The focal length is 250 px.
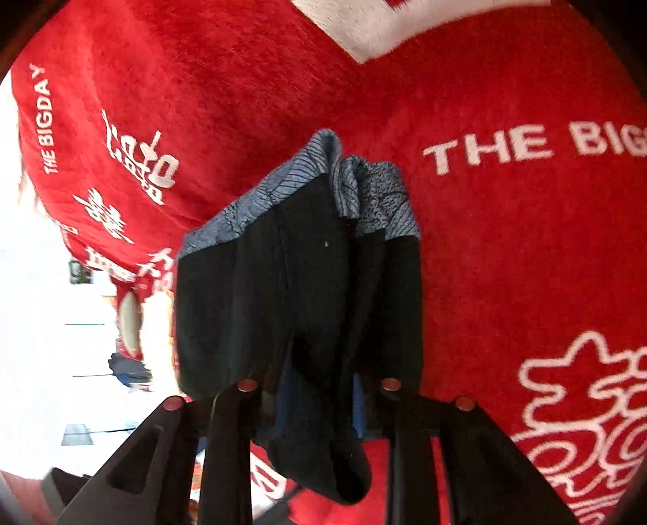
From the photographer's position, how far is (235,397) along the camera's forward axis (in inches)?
2.87

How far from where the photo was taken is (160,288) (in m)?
0.732

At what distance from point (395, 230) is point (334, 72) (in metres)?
0.114

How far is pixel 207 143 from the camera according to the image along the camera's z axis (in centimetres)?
19.8

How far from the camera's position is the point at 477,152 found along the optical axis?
0.130 m

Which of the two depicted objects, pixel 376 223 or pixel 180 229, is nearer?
pixel 376 223

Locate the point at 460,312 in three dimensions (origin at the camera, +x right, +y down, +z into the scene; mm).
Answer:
(89, 23, 136)

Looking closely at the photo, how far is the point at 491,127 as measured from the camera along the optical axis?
12.0cm

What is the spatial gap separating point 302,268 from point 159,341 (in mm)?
747

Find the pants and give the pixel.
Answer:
[299, 291]

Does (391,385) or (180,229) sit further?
(180,229)

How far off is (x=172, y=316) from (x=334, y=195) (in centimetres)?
57.4

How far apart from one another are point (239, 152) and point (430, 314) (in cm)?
21.8

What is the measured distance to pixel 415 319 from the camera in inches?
5.09

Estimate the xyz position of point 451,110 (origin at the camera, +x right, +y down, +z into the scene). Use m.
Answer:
(0.099, -0.123, 0.134)

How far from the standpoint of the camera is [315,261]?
0.422ft

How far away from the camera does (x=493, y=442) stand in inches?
1.84

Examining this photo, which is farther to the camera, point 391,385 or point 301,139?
point 301,139
